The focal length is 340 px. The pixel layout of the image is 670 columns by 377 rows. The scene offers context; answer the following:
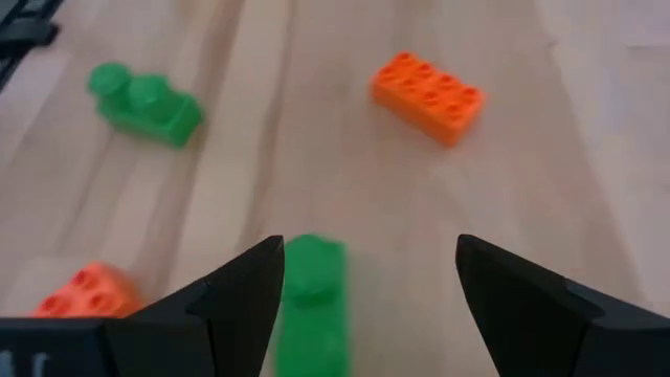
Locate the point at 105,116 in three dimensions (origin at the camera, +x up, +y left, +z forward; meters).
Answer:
(0.050, 0.152, 0.222)

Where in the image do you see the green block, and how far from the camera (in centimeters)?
(311, 305), 13.4 centimeters

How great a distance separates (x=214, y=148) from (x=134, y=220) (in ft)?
0.207

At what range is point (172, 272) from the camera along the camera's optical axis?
0.180m

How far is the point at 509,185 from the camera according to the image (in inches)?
7.35

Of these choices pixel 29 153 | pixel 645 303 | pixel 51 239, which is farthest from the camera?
pixel 29 153

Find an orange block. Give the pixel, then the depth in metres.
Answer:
(83, 291), 0.159 metres

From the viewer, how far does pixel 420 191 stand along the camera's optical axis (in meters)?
0.190

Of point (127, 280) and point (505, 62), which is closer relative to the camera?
point (127, 280)

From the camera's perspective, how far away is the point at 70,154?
0.225 meters

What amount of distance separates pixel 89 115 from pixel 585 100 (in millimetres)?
334

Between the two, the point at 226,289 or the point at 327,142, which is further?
the point at 327,142

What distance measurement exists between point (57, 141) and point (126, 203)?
83mm

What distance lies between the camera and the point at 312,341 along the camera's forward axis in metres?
0.125

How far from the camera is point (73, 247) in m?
0.192

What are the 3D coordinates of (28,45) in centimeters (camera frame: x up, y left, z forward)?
(12.4, 26.0, 28.4)

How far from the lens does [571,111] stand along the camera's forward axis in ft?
0.678

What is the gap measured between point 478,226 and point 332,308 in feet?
0.300

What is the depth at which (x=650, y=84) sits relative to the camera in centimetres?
21.1
